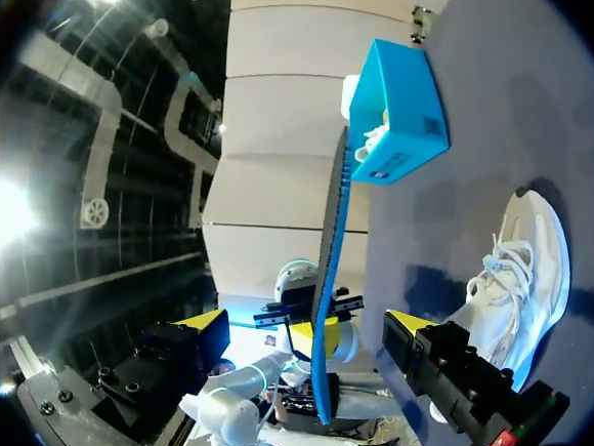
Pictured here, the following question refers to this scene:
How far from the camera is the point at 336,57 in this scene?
4.937 ft

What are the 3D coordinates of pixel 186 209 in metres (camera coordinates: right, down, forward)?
(-3.430, -0.448, 6.099)

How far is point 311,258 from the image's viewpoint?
176.4 cm

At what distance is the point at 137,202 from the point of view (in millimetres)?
4394

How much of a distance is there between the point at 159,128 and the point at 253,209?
501.3 centimetres

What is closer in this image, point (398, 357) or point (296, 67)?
point (398, 357)

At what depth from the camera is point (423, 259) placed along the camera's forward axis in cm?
43.9

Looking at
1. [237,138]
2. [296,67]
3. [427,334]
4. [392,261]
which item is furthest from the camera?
[237,138]

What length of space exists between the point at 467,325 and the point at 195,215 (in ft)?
23.595

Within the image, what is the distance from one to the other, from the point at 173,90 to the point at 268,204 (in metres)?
5.614

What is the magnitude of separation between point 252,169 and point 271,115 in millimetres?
541

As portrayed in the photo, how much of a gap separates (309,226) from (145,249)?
526.9 centimetres

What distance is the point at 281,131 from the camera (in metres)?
1.864

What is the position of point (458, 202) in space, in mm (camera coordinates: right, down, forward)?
(298, -43, 318)

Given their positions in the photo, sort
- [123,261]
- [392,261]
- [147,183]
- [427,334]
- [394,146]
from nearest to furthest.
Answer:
[427,334] → [394,146] → [392,261] → [123,261] → [147,183]

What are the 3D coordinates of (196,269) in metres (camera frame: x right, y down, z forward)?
(-3.441, 1.519, 6.640)

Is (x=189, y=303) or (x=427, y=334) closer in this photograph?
(x=427, y=334)

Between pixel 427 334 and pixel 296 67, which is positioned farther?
pixel 296 67

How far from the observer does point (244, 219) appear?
168.7cm

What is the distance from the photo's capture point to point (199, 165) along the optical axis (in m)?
6.317

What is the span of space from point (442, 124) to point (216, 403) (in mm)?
752

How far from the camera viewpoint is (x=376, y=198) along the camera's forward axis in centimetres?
82.3

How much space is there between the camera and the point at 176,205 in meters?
5.686
